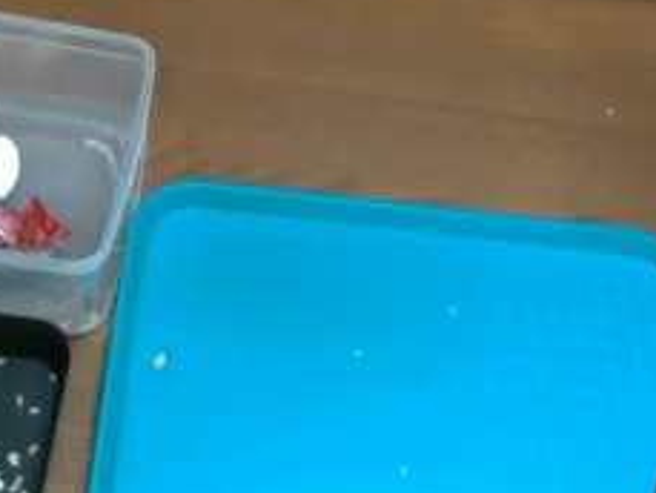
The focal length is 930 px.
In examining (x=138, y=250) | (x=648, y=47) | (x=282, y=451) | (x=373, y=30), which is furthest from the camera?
(x=648, y=47)

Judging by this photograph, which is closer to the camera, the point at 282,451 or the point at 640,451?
the point at 282,451

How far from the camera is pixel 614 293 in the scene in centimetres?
70.1

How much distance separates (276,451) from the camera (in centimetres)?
58.9

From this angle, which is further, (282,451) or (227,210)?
(227,210)

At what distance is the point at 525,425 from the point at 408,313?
103 mm

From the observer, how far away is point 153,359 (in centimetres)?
60.2

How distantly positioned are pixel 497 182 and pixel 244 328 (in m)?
0.238

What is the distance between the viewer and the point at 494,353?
655 mm

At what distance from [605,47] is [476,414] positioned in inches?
15.02

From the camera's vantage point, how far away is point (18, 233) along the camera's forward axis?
1.975ft

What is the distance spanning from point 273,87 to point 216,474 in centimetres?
31.6

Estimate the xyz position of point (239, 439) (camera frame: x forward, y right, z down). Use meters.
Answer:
(0.588, -0.057, 0.118)

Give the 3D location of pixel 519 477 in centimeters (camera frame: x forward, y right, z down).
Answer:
(61.5, 11.6, 14.2)

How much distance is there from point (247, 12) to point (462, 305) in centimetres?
30.8

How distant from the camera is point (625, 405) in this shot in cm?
65.8

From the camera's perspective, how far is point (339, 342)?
0.636 meters

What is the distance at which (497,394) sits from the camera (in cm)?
64.1

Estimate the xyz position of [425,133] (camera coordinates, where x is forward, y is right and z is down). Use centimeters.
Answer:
(74.8, 7.5, -9.1)

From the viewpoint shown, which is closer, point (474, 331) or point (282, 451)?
point (282, 451)

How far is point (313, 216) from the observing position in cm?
68.0

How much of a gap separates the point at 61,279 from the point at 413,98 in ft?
1.173

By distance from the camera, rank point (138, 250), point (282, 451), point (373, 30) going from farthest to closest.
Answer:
point (373, 30) > point (138, 250) > point (282, 451)
